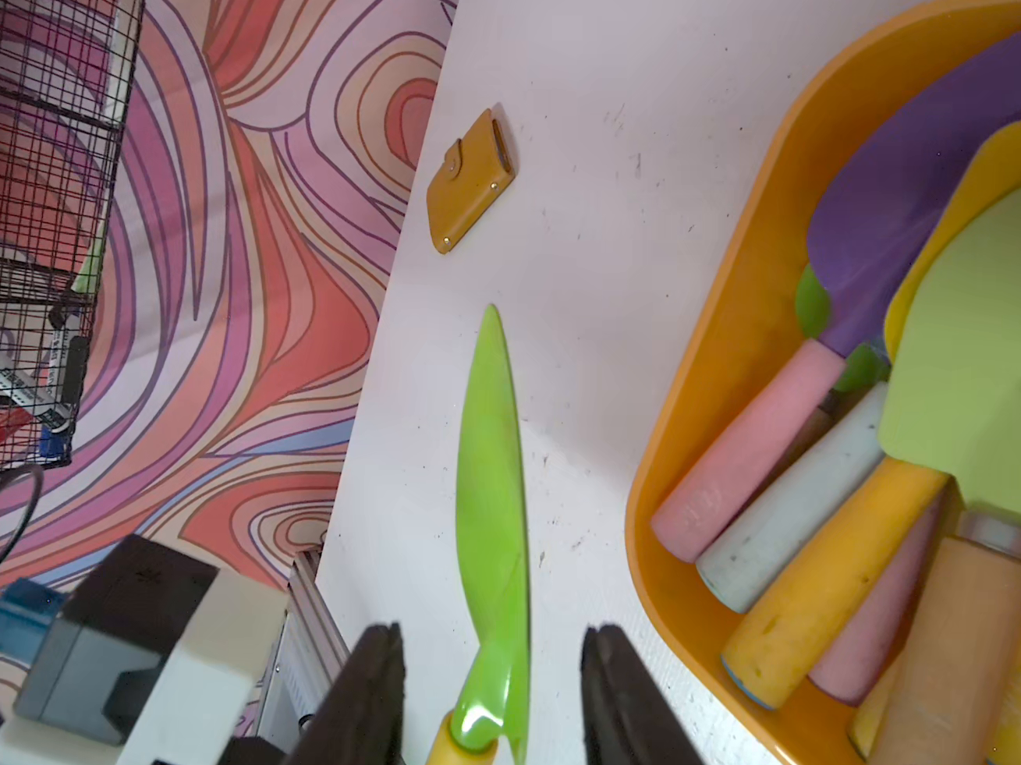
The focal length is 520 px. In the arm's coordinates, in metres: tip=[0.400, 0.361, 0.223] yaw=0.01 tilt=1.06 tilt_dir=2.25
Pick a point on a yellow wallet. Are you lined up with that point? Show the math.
Yellow wallet: at (473, 182)
Spot straight below the gripper: (813, 593)
Error right in the picture ≈ -0.249 m
Error up in the picture ≈ 0.298 m
Picture right, in the arm's axes = (cos(yaw), sin(yaw)) = (cos(0.01), sin(0.01)) = (1.000, 0.010)
Picture up, in the arm's axes = (-sin(yaw), cos(yaw)) = (-0.010, 1.000)
Move = error right × picture right + error up × picture up = -0.249 × (1.000, 0.010) + 0.298 × (-0.010, 1.000) = (-0.252, 0.296) m
Target = tip + move = (0.400, 0.361) + (-0.252, 0.296) = (0.148, 0.657) m
Distance to move = √((-0.252)² + 0.296²) = 0.389 m
Lined up (within 0.02 m)? 0.389 ≥ 0.02, so no
